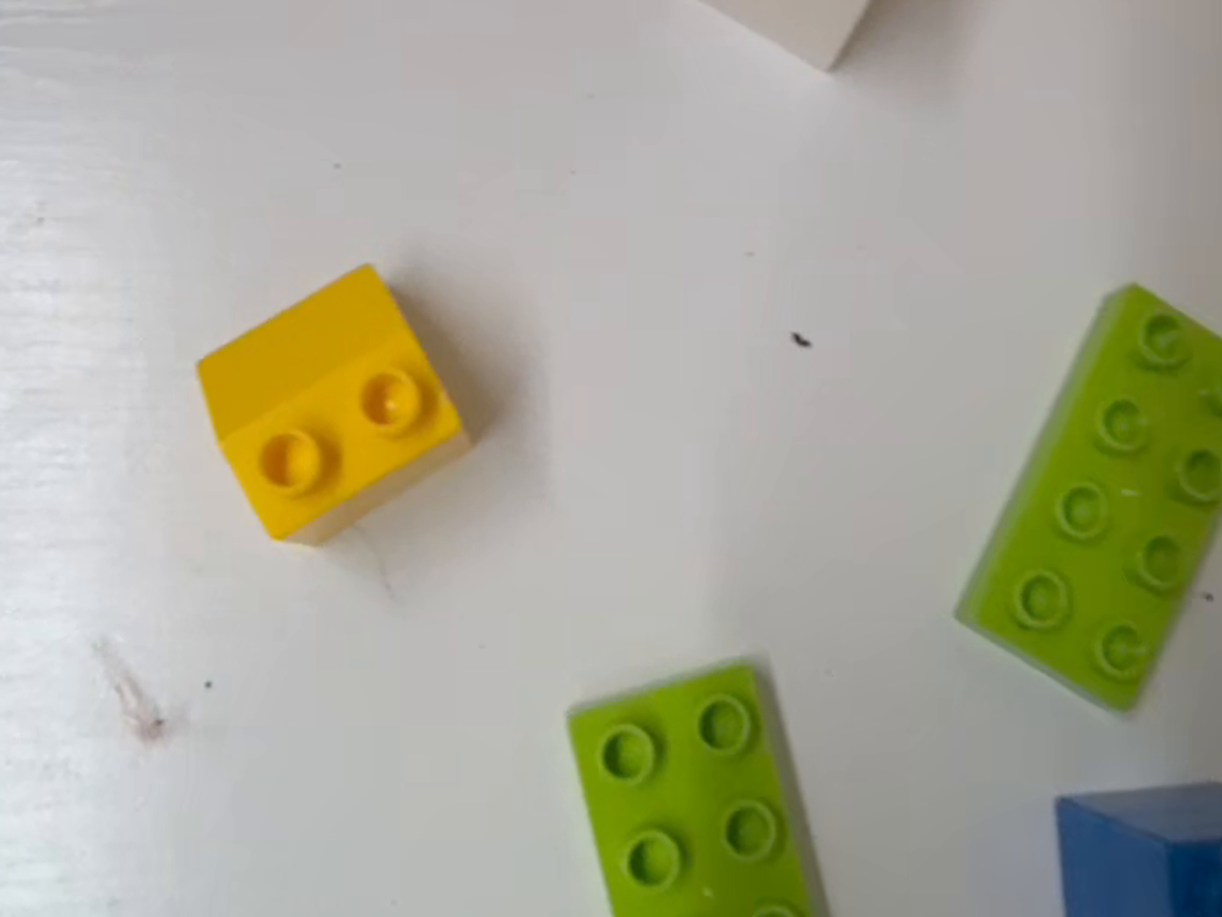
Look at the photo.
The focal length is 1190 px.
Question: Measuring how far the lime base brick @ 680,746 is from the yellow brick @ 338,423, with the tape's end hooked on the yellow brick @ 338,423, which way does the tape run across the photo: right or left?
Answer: right

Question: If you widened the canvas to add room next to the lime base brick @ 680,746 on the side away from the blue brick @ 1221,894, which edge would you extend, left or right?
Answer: left

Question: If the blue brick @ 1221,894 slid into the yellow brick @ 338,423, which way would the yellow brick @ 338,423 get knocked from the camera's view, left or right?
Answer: left

